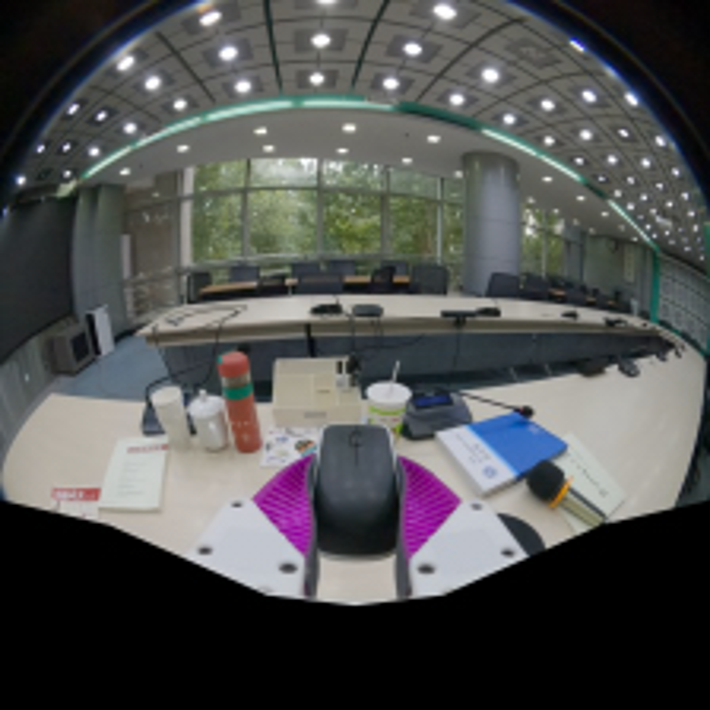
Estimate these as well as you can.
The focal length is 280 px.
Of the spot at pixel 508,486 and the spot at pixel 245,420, the spot at pixel 245,420 is higher.
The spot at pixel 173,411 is 4 inches above the table.
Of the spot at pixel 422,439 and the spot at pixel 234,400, the spot at pixel 234,400 is higher.
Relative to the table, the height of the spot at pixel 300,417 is 1 inch.
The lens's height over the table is 16 inches.
